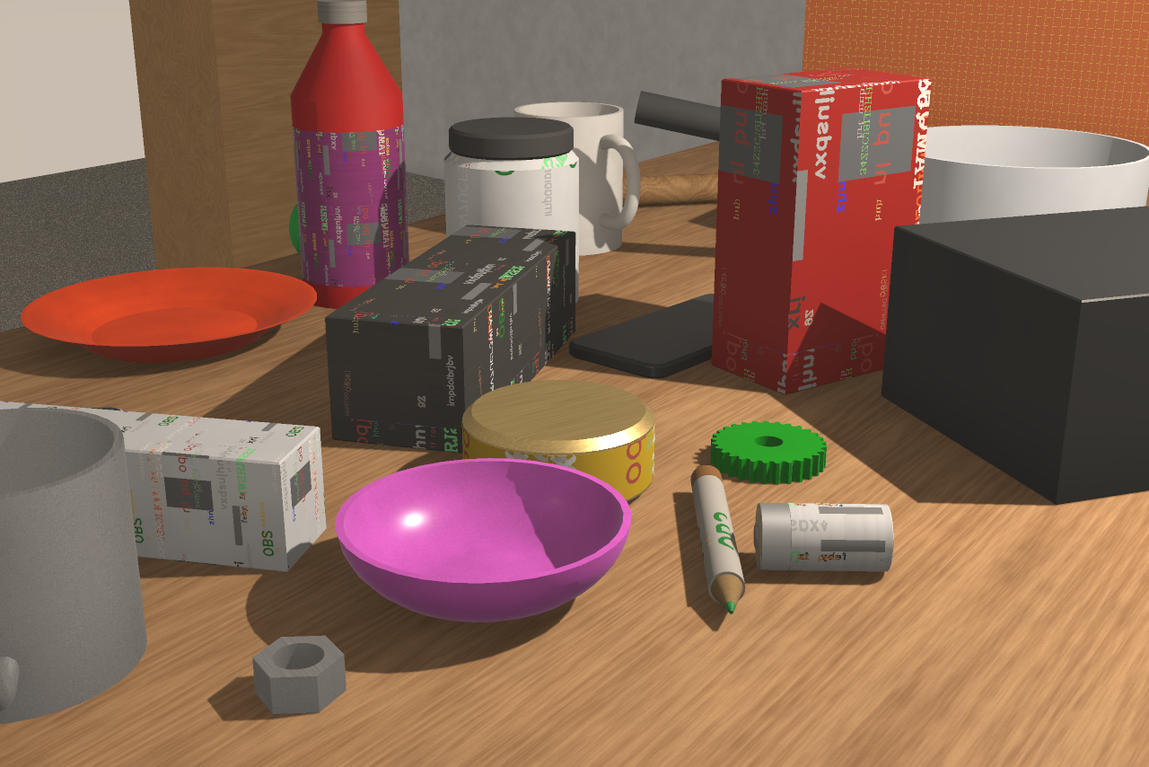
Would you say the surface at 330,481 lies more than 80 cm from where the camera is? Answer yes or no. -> no
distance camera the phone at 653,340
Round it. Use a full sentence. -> Looking through the camera, the phone at 653,340 is about 79 cm away.
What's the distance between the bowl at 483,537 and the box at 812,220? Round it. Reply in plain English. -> Straight-line distance, the bowl at 483,537 to the box at 812,220: 26 cm.
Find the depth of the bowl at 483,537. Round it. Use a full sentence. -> The bowl at 483,537 is at a depth of 55 cm.
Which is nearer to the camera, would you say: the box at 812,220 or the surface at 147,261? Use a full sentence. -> Between the box at 812,220 and the surface at 147,261, the lens is nearest to the box at 812,220.
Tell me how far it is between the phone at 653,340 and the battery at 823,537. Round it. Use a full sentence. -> The direct distance between the phone at 653,340 and the battery at 823,537 works out to 28 cm.
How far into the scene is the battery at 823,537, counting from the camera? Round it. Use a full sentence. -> The distance between the lens and the battery at 823,537 is 52 cm.
